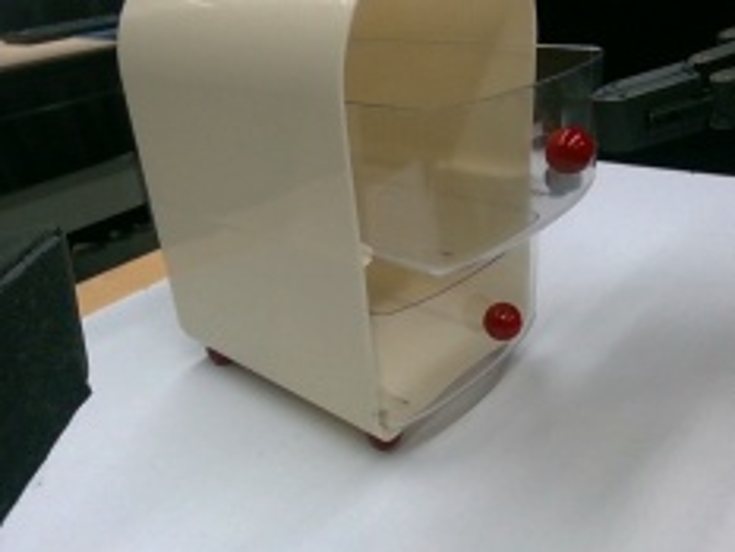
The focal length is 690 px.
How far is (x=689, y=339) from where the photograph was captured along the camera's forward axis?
37.9cm

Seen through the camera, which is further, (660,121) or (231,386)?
(231,386)

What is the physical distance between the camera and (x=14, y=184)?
6.903ft

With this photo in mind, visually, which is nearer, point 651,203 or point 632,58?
point 651,203

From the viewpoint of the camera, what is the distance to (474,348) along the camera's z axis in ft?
1.074

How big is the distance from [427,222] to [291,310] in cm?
9.6

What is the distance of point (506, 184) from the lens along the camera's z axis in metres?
0.246

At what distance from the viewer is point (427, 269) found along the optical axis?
249 millimetres

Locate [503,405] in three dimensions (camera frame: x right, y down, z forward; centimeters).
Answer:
(6.8, 6.5, 34.4)

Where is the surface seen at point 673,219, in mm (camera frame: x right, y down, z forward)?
(238, -44, 533)

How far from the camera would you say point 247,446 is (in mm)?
334

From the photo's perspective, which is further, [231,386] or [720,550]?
[231,386]

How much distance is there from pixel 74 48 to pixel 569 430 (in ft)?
4.382

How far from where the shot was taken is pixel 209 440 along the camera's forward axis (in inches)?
13.48

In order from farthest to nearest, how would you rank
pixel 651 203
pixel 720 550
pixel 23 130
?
pixel 23 130, pixel 651 203, pixel 720 550

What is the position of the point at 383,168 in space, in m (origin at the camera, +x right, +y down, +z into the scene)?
(0.006, -0.037, 0.240)

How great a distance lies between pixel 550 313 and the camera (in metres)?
0.421

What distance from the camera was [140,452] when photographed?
339mm

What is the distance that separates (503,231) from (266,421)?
170mm

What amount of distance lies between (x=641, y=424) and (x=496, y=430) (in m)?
0.067

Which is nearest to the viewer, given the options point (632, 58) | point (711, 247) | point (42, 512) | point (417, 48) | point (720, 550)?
point (720, 550)

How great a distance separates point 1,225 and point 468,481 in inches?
71.14

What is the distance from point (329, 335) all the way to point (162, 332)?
19.4 centimetres
